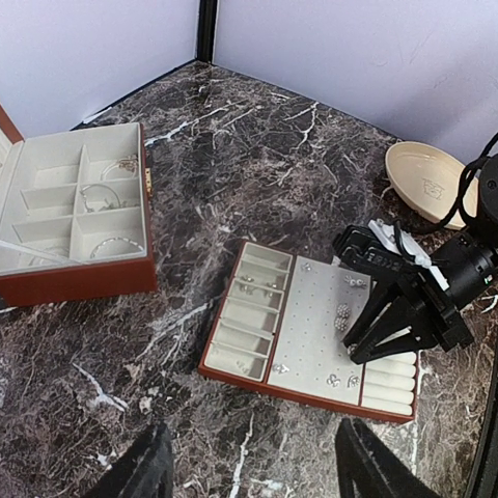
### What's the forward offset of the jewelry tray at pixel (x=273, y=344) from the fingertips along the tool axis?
~198 mm

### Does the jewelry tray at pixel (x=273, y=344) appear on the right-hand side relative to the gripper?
yes

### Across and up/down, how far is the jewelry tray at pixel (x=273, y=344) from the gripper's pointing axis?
right: 21 mm; down: 125 mm

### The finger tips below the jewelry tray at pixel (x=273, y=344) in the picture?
yes

